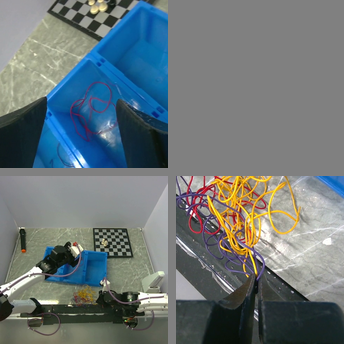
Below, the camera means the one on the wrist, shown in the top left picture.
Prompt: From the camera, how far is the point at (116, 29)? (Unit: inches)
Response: Roughly 11.0 inches.

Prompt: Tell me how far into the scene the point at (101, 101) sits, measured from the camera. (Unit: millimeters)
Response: Close to 360 millimeters.

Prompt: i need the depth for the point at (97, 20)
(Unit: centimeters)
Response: Roughly 41.7 centimeters.

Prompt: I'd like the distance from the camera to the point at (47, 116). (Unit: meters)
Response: Its depth is about 0.281 meters.

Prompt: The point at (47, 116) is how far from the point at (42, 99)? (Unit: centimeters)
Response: Just about 15.4 centimeters.

